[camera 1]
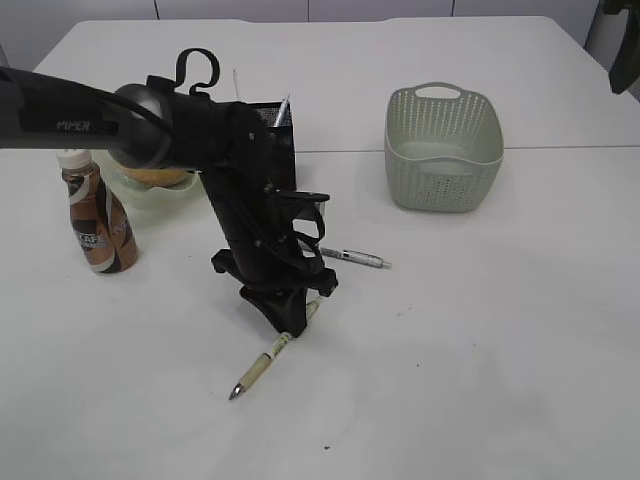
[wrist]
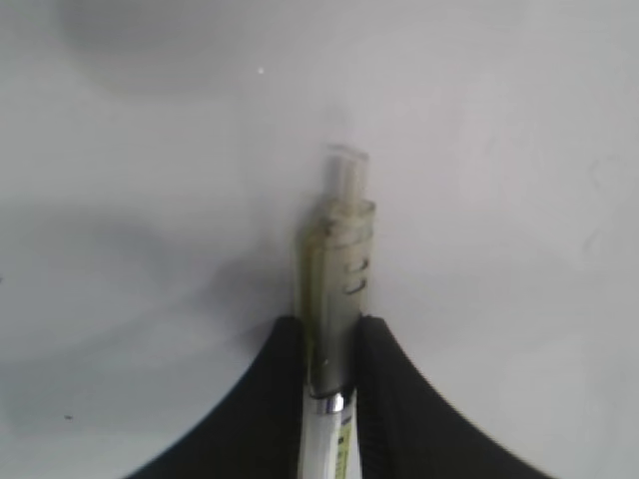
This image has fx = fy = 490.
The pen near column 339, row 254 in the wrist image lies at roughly 10.3 cm from the camera.
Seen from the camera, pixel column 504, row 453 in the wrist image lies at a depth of 6.6 cm.
